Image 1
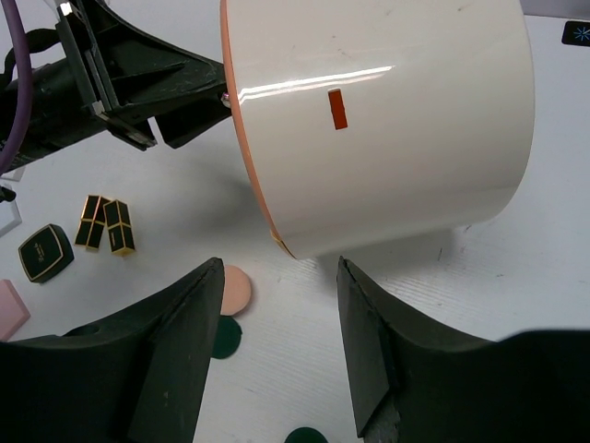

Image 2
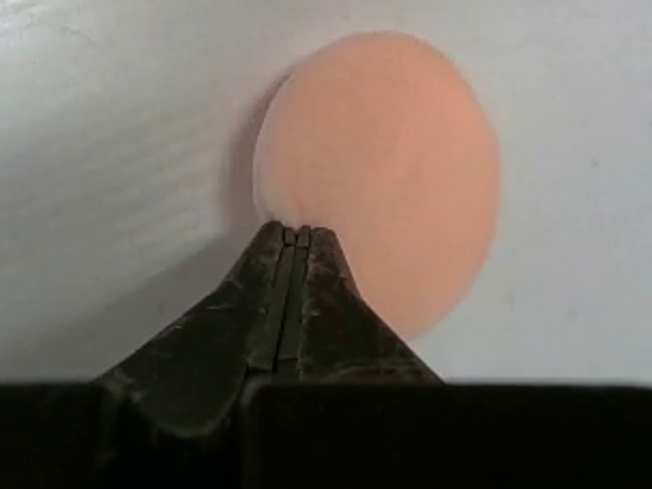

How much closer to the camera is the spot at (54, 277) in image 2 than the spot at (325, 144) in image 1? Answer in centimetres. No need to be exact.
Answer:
6 cm
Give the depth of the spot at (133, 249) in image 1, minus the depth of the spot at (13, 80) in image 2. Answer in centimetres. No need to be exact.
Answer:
34 cm
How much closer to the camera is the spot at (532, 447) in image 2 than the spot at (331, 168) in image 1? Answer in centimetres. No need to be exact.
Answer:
19 cm
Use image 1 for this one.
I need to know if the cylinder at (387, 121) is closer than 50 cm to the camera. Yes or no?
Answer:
yes
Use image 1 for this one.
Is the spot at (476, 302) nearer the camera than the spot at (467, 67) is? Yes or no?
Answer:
no
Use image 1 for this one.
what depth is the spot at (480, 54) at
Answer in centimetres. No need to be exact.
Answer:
19 cm
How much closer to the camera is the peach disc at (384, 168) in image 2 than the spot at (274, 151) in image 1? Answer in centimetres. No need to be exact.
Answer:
5 cm
